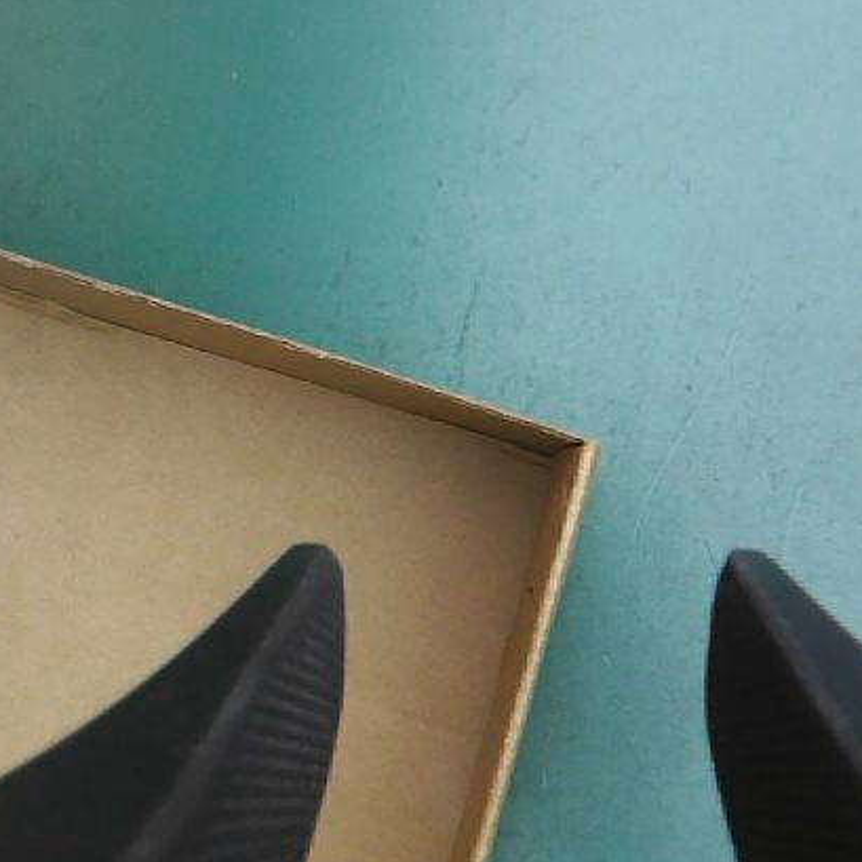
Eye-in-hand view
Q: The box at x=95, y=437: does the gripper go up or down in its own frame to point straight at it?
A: down
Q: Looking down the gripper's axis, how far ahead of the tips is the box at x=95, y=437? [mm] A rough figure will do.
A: approximately 219 millimetres
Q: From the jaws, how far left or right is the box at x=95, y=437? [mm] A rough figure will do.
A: left: 144 millimetres
